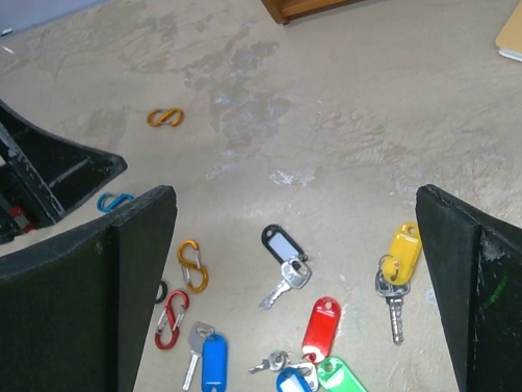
If a sideways scanning beam hits the orange S-clip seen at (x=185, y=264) after the yellow tag seen at (x=398, y=264), is it travelling toward the left or right? Answer: left
In this photo, which way should my eyes move to go from the orange S-clip to the yellow tag seen at (x=398, y=264), right or left? Answer: right
Suppose the photo is turned upside down. Does the blue-tagged key seen at (x=289, y=374) end up nearer the bottom than the orange S-clip? Answer: no
If a horizontal line sweeps up the photo from its bottom edge, which would it touch first, the black-and-white-tagged key seen at (x=294, y=270) or the blue-tagged key seen at (x=289, y=374)? Answer: the blue-tagged key
